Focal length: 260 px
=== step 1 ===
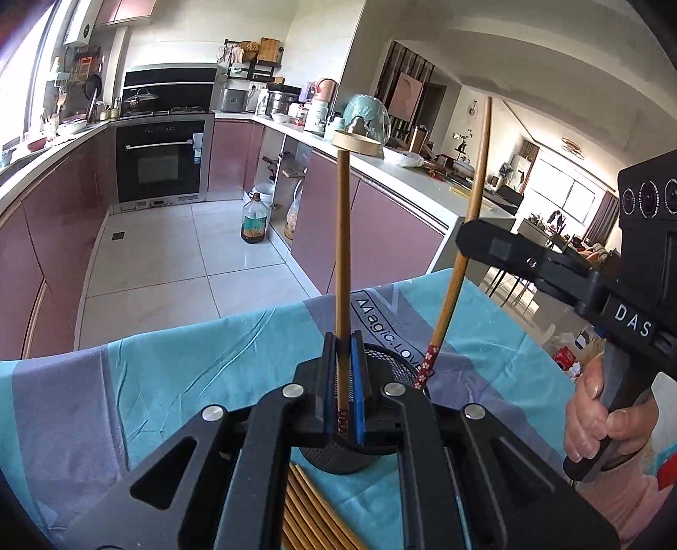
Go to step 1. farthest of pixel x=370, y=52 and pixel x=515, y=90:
pixel x=515, y=90
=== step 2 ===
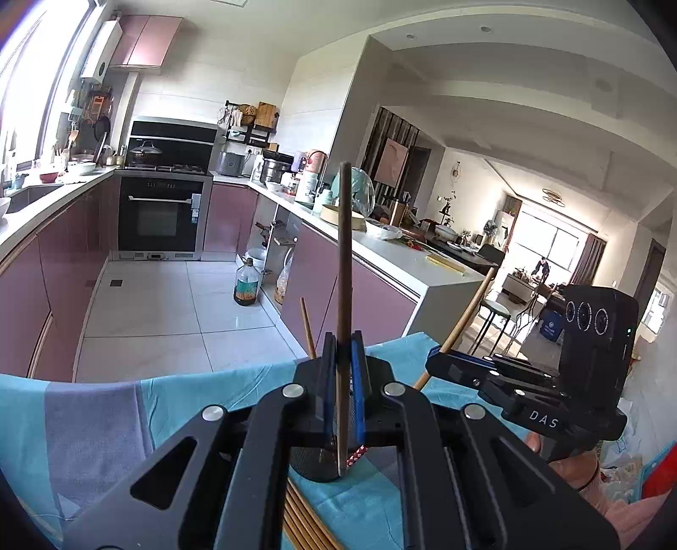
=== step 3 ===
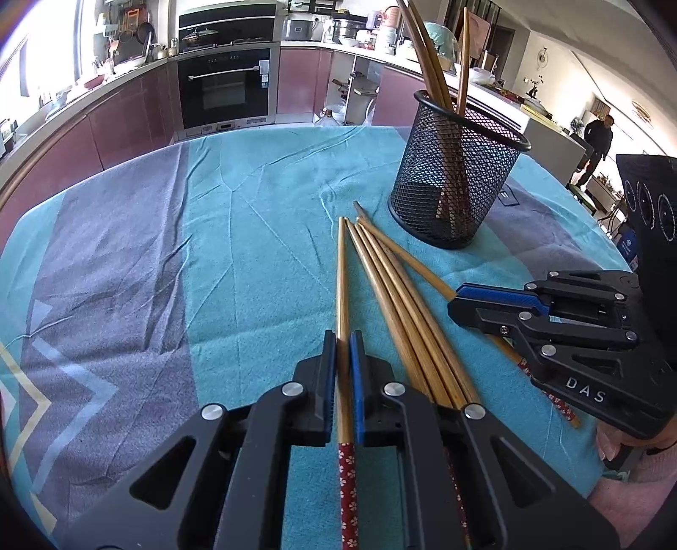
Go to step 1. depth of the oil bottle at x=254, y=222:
1.70 m
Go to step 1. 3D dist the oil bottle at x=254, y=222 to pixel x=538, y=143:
6.50 m
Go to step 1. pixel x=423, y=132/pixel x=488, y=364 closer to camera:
pixel x=488, y=364
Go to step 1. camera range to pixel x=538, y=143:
4.29 m
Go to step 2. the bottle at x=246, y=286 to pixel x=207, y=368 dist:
0.73 m
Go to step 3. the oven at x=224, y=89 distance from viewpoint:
1.61 m
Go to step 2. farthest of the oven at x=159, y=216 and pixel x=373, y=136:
pixel x=373, y=136
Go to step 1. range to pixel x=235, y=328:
0.30 m
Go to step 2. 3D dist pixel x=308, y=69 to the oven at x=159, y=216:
2.03 m
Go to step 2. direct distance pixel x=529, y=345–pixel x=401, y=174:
3.36 m
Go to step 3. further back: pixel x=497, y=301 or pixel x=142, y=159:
pixel x=142, y=159
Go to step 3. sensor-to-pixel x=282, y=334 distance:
0.13 m
